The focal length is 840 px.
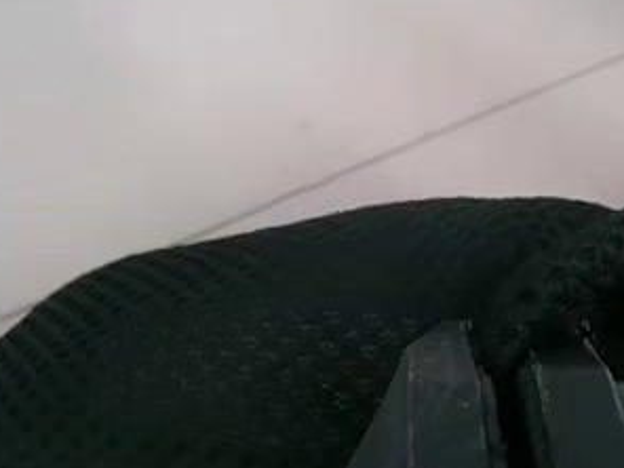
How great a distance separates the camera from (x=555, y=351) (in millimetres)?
81

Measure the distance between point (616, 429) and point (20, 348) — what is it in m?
0.108

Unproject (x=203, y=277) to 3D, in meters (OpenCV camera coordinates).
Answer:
(-0.018, 0.007, 0.141)

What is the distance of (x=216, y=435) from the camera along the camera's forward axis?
113mm

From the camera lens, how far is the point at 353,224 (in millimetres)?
137

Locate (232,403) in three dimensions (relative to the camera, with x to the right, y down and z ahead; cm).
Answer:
(-1.1, 2.3, 11.5)

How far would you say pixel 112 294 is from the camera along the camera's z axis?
14.7cm

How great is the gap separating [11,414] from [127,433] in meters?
0.026

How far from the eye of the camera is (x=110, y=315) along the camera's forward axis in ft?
0.466

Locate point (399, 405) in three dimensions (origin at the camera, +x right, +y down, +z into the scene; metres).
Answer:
(0.008, 0.015, 0.074)

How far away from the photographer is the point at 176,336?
13.0 centimetres

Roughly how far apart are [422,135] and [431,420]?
0.183 meters

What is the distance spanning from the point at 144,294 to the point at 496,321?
74mm

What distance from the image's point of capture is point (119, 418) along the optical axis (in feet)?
0.407

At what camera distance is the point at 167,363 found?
0.412 feet

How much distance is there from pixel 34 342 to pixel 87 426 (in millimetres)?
26

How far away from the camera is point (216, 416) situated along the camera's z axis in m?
0.115
